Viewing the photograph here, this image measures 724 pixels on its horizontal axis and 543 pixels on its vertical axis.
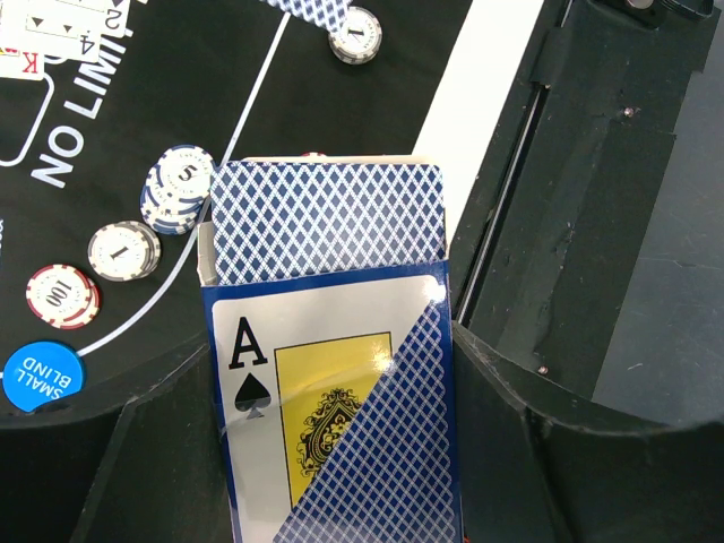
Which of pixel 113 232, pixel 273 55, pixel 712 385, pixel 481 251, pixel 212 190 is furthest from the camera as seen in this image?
pixel 712 385

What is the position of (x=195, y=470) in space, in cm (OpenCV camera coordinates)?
(-3.6, 4.3, 9.7)

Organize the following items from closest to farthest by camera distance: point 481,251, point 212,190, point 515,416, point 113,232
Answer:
1. point 515,416
2. point 212,190
3. point 113,232
4. point 481,251

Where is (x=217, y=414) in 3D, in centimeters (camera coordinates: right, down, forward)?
(-3.6, 3.5, 11.2)

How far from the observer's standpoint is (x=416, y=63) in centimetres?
35.8

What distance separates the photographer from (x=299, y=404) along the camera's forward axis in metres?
0.114

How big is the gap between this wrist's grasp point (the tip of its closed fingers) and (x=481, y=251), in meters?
0.251

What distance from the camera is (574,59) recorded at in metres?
0.386

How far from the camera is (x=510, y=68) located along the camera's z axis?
1.227 feet

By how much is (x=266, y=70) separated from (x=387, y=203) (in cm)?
26.8

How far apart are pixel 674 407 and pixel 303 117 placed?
421 mm

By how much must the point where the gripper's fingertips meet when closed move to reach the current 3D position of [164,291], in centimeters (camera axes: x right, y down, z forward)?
(-13.8, -0.6, 17.5)

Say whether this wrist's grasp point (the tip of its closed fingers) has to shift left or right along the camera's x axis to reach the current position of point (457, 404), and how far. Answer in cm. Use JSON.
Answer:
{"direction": "right", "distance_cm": 3.1}

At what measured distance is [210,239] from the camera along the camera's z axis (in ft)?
0.361

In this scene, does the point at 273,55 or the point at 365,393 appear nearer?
the point at 365,393

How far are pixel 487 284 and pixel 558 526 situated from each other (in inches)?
12.56

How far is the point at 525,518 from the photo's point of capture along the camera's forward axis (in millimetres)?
73

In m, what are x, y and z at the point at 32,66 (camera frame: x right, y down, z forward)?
(-0.228, -0.146, 0.306)

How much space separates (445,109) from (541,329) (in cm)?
20.3

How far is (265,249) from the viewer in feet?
0.367

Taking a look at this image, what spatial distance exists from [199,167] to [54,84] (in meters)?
0.121

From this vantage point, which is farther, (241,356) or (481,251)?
(481,251)

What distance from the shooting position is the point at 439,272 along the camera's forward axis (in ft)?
0.398

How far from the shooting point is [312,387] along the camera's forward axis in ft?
0.376

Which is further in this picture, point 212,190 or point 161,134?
point 161,134

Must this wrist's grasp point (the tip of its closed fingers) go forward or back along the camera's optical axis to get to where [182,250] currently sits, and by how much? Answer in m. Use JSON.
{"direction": "forward", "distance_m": 0.177}

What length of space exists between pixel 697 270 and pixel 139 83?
0.503 meters
